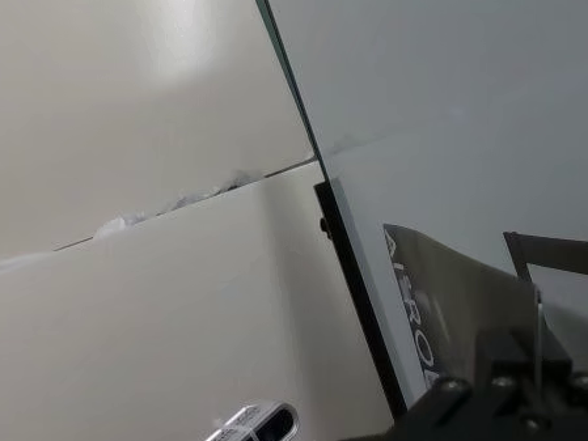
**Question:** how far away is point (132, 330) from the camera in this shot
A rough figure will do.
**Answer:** Depth: 105 centimetres.

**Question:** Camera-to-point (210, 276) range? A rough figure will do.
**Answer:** 106 centimetres from the camera.

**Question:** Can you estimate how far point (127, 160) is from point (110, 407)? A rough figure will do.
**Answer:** Approximately 34 centimetres.

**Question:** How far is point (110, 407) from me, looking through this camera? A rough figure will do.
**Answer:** Estimated at 104 centimetres.

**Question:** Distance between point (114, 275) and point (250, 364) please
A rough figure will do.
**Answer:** Looks like 21 centimetres.

